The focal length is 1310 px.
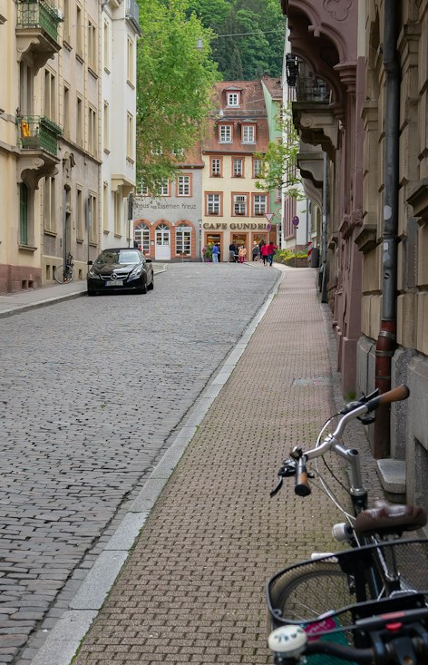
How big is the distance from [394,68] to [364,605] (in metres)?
9.27

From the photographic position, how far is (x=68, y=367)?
19.1 meters

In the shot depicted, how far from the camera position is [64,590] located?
7.45m

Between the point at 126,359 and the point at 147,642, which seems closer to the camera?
the point at 147,642

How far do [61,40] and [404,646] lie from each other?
1855 inches

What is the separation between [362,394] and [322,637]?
1110 centimetres

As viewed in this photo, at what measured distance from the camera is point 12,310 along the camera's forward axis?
98.8 feet

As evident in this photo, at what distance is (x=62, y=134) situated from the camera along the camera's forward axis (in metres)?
45.1

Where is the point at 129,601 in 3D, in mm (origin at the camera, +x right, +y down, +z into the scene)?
(-470, 1490, 7186)

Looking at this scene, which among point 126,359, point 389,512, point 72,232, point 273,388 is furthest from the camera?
point 72,232

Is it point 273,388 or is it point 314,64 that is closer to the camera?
point 273,388

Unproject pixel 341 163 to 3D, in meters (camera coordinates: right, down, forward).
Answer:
(2.36, -3.12, 24.60)

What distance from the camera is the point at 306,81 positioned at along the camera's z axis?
27107mm

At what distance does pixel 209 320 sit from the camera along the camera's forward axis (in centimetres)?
2836

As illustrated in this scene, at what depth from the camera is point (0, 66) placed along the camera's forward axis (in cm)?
3773

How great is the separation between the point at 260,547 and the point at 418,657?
5962mm

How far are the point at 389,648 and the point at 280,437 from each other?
10287 mm

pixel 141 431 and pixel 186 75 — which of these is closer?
pixel 141 431

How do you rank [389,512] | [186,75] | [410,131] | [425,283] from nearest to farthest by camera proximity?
[389,512] → [425,283] → [410,131] → [186,75]

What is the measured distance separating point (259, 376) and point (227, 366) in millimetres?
1572

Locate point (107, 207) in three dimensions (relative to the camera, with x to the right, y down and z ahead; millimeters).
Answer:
(-4959, -5800, 61012)

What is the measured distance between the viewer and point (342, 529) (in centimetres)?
400

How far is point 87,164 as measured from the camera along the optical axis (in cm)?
5477
